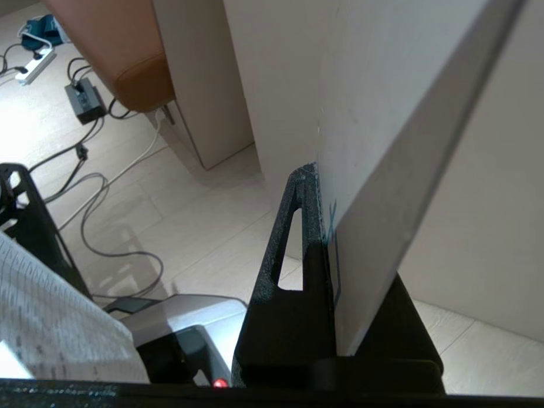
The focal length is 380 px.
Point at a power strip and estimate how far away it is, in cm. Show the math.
Location: (36, 65)
Edges: (20, 83), (52, 48)
Apparent size = sqrt((52 - 20)**2 + (83 - 48)**2) = 47 px
Actual size ~ 22.6 cm
Distance = focal length * actual size / apparent size = 380 * 22.6 / 47 = 182.7 cm
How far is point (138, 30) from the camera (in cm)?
103.1
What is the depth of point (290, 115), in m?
0.58
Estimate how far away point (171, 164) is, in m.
1.33
